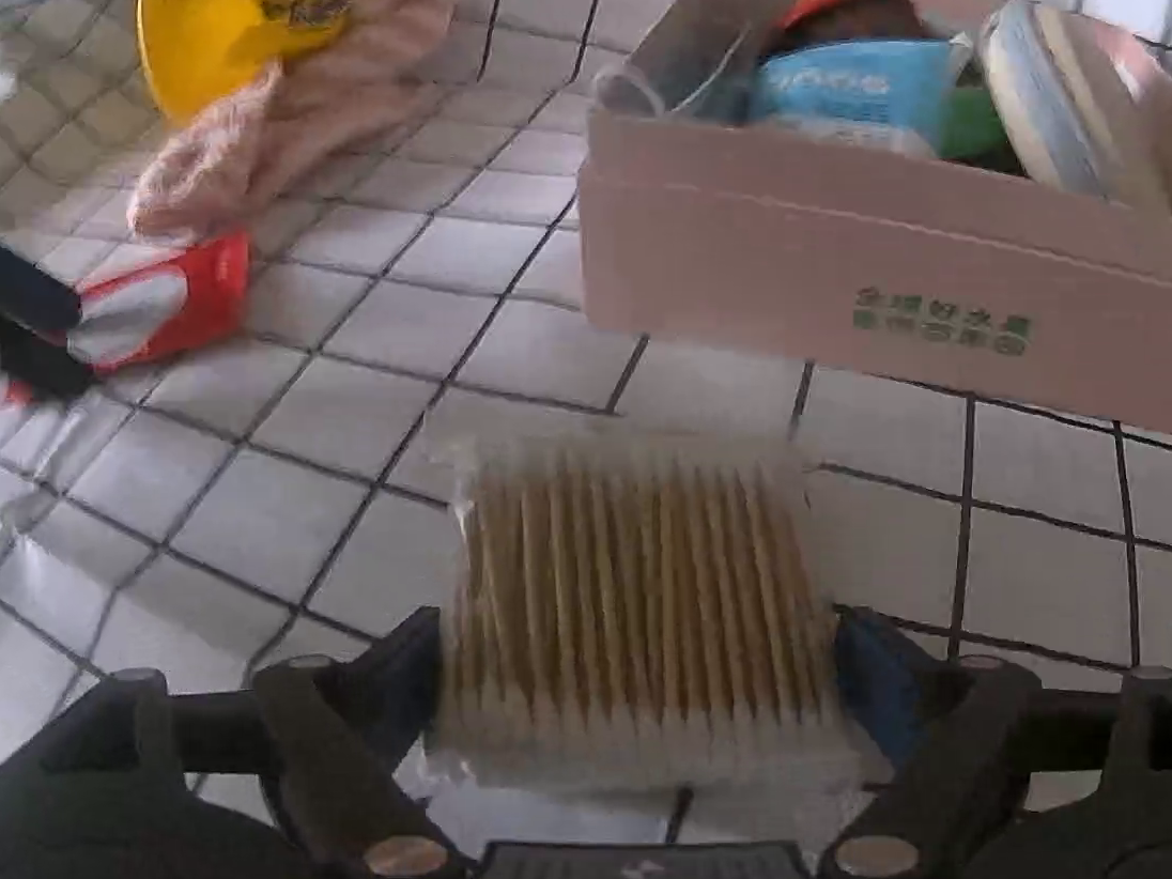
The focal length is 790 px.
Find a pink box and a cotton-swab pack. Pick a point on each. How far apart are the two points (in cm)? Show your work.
Pink box: pixel (931, 292), depth ≈ 19.8 cm
Cotton-swab pack: pixel (637, 623), depth ≈ 12.4 cm
Difference in the image plane ≈ 10.4 cm
Depth difference = 19.8 - 12.4 = 7.4 cm
Straight-line distance = √(difference in the image plane² + depth difference²) = √(10.4² + 7.4²) = 12.8 cm
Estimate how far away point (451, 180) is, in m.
0.293
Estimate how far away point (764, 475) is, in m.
0.146
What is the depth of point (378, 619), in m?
0.166
